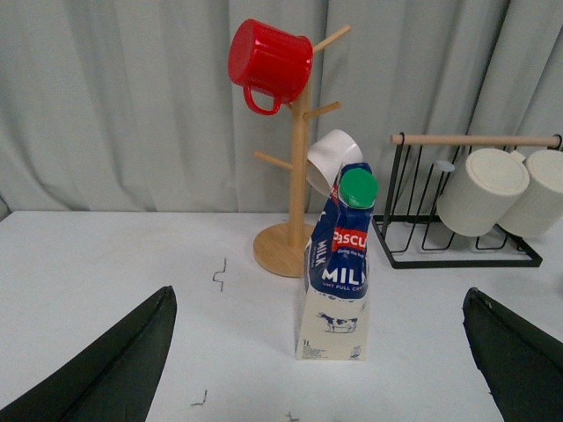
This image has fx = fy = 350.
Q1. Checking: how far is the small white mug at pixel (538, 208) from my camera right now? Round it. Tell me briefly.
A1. That's 0.44 metres.

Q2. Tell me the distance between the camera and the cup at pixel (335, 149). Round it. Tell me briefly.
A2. Estimated at 0.47 metres.

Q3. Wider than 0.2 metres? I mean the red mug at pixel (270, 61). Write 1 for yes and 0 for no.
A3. 0

